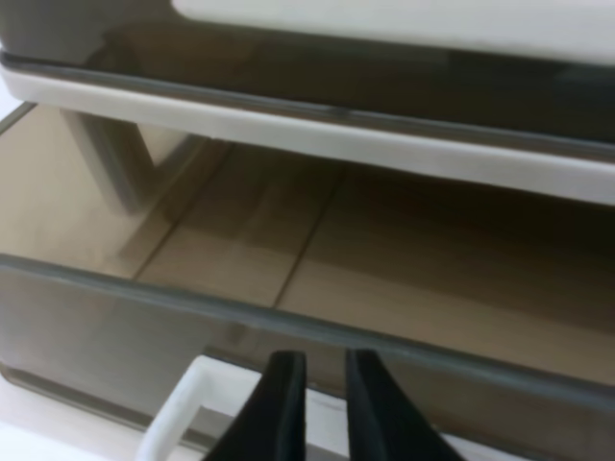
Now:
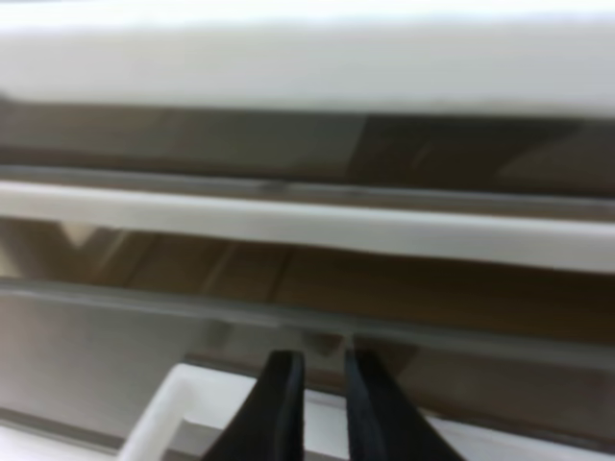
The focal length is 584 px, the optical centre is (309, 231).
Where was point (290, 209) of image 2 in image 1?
[356, 133]
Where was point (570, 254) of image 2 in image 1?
[573, 186]
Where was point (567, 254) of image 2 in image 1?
[570, 186]
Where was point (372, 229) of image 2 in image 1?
[419, 154]
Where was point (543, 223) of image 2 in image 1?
[554, 159]
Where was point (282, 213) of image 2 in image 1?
[350, 136]
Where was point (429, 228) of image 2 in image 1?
[465, 156]
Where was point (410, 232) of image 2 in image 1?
[450, 160]
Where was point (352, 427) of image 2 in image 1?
on the gripper
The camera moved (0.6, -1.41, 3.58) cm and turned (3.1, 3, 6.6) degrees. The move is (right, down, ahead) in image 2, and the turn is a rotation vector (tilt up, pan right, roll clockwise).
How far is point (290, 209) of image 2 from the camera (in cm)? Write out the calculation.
Match in image 1: (356, 133)
Lens distortion: small
With the camera's turn undone = (356, 133) rotated by (-3.1, -3, -6.6) degrees = (316, 162)
Disparity in y = 162 − 209 = -47 px
Pixels from centre = 162 − 231 = -69 px
Depth = (focal length × move down − pixels from centre × move ahead) ÷ disparity = (584 × (-1.41) − (-69) × 3.58) ÷ (-47) = (-823.44 − (-247.02)) ÷ (-47) = -576.42 ÷ (-47) = 12.3 cm
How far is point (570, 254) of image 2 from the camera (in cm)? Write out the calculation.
Match in image 1: (573, 186)
Lens distortion: small
With the camera's turn undone = (573, 186) rotated by (-3.1, -3, -6.6) degrees = (531, 191)
Disparity in y = 191 − 254 = -63 px
Pixels from centre = 191 − 231 = -40 px
Depth = (focal length × move down − pixels from centre × move ahead) ÷ disparity = (584 × (-1.41) − (-40) × 3.58) ÷ (-63) = (-823.44 − (-143.2)) ÷ (-63) = -680.24 ÷ (-63) = 10.8 cm
